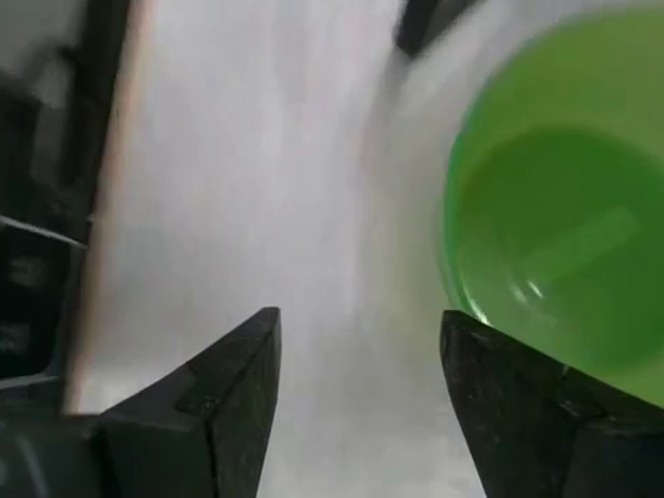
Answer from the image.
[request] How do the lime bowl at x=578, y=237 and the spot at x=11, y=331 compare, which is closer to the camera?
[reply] The spot at x=11, y=331.
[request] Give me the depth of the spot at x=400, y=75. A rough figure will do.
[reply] Roughly 0.16 metres.
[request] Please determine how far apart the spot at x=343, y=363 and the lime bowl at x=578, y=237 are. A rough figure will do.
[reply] Roughly 0.09 metres.
